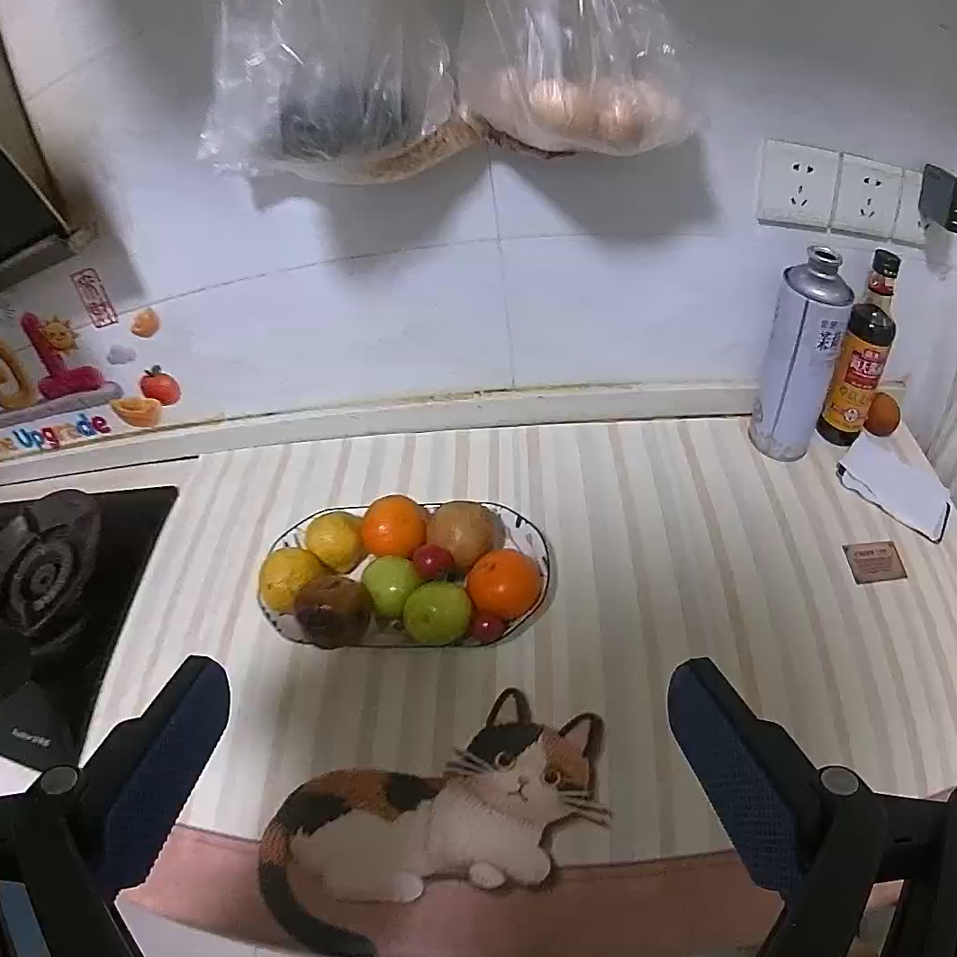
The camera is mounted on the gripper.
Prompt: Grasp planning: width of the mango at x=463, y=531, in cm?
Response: around 5.8 cm

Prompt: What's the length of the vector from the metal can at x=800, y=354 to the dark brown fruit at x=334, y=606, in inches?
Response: around 19.7 in

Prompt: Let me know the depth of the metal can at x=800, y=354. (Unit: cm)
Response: around 46.0 cm

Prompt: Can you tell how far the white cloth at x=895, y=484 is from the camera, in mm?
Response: around 493 mm

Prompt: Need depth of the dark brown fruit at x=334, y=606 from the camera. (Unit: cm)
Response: around 43.4 cm

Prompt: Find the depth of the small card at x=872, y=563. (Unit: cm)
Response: around 45.4 cm

